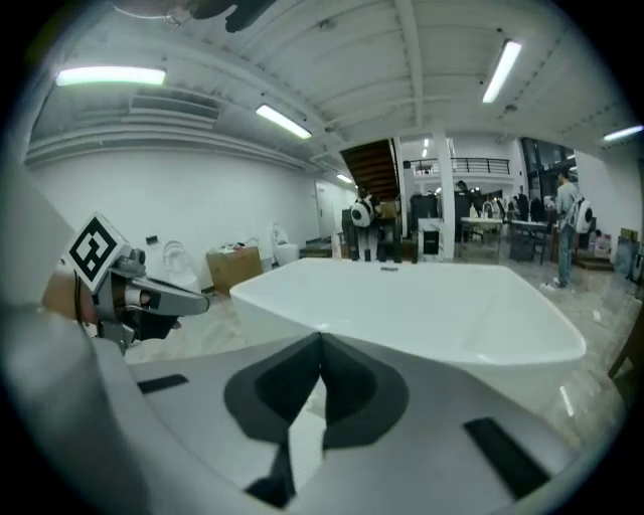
How far is it from the spot at <425, 272> over to the spot at <243, 153> (m)?
=> 3.54
Depth to the spot at <255, 173>, please. Report lengths in m.
=> 2.88
Estimate depth: the spot at <425, 272>. Report lengths in m.
=> 0.77
the depth at the spot at <349, 128> (m)?
=> 2.65
